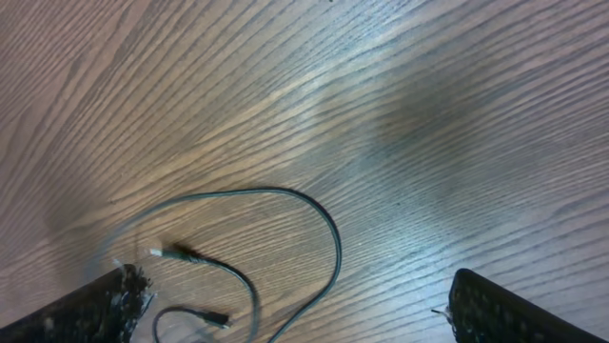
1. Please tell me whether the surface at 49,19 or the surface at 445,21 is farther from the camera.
It would be the surface at 49,19.
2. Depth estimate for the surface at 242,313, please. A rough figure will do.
Somewhere near 323 mm.
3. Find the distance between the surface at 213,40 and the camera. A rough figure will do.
Somewhere near 237 mm.
